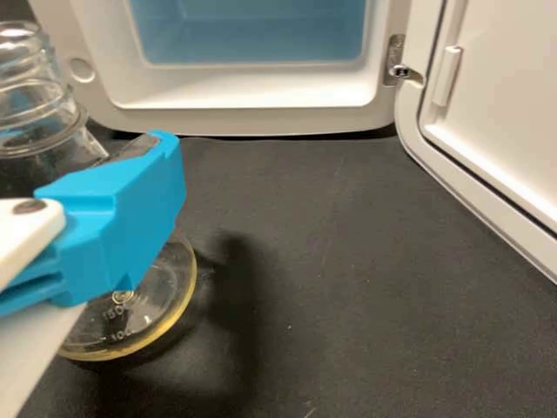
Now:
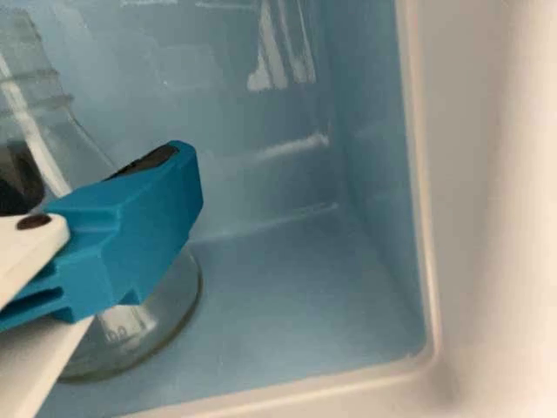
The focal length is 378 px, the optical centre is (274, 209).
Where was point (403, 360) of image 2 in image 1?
[352, 61]
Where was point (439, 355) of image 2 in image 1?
[365, 54]
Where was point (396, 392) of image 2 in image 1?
[347, 69]
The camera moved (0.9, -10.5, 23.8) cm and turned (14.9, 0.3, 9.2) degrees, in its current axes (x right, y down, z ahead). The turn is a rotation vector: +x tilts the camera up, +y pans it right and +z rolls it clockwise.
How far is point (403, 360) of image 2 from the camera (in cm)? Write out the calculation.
Match in image 1: (352, 61)
Lens distortion: small
Corrected for the turn = (352, 61) rotated by (-14.9, -0.3, -9.2) degrees = (329, 156)
Parallax in y = 156 - 360 = -204 px
Pixels from centre = 156 - 209 = -53 px
Depth = (focal length * move down - pixels from centre * move ahead) / parallax = (378 * (-10.5) - (-53) * 23.8) / (-204) = (-3969 - (-1261.4)) / (-204) = -2707.6 / (-204) = 13.3 cm
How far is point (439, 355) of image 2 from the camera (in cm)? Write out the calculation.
Match in image 1: (365, 54)
Lens distortion: small
Corrected for the turn = (365, 54) rotated by (-14.9, -0.3, -9.2) degrees = (340, 148)
Parallax in y = 148 - 355 = -207 px
Pixels from centre = 148 - 209 = -61 px
Depth = (focal length * move down - pixels from centre * move ahead) / parallax = (378 * (-10.5) - (-61) * 23.8) / (-207) = (-3969 - (-1451.8)) / (-207) = -2517.2 / (-207) = 12.2 cm
